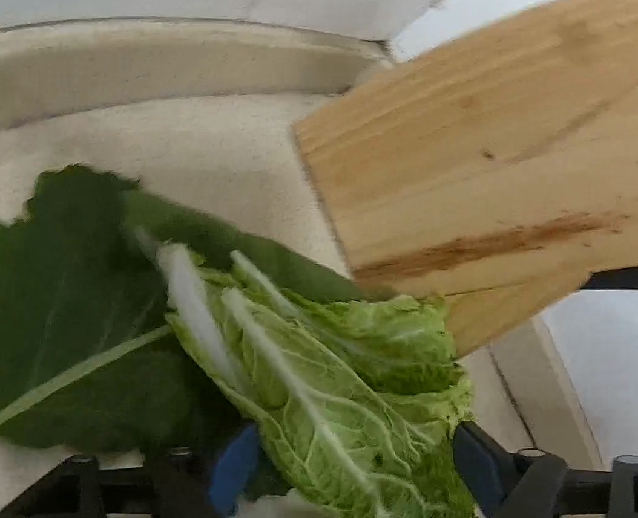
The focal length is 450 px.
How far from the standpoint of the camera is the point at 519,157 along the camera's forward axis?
0.526ft

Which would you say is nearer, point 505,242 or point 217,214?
point 505,242

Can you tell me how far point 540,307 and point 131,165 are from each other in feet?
0.586

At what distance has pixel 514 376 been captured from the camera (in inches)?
10.90

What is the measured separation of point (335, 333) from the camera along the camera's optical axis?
0.159 meters

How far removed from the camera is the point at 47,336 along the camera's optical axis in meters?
0.125

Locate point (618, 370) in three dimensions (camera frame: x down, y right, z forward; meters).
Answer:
(0.068, 0.197, 0.242)

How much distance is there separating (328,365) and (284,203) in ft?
0.354

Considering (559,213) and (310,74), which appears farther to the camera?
(310,74)

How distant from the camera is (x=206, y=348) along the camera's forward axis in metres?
0.124

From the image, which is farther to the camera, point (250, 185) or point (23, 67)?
point (250, 185)

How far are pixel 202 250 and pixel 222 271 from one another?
0.035 ft

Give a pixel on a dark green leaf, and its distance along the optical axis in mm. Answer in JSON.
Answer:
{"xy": [62, 327], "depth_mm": 130}

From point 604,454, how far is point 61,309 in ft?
1.123

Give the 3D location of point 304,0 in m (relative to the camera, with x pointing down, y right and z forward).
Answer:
(-0.135, -0.010, 0.206)

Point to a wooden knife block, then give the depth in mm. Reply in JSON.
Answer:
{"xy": [536, 145], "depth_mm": 155}

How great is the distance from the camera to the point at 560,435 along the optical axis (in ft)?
0.866

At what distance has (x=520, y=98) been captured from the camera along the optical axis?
156 mm

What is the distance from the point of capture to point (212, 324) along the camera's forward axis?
4.96 inches
